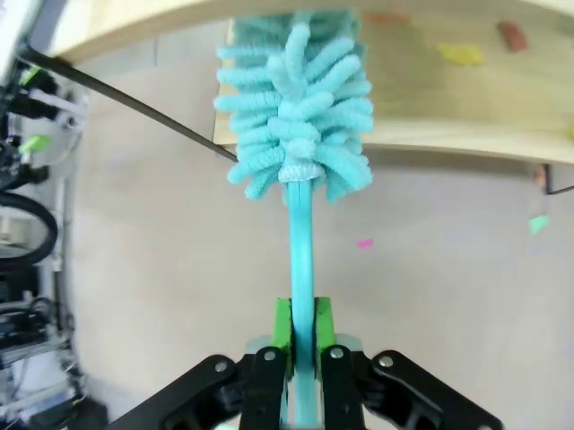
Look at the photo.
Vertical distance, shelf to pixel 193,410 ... 0.177 meters
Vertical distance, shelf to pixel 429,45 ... 0.000 meters
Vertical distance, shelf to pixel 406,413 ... 0.160 meters
